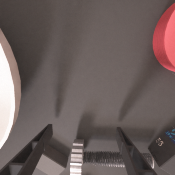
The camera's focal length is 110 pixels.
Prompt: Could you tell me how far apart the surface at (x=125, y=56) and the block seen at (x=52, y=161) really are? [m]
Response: 0.157

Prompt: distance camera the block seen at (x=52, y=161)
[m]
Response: 0.140

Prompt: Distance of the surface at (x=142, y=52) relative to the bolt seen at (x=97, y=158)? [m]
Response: 0.128

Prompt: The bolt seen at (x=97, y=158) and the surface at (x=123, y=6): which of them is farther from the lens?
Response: bolt seen at (x=97, y=158)

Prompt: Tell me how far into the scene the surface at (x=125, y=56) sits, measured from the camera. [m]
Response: 0.117

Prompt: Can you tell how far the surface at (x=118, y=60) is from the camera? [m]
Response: 0.118

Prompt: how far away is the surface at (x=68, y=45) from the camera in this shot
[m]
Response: 0.116

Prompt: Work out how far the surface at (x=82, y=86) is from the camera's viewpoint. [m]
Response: 0.128

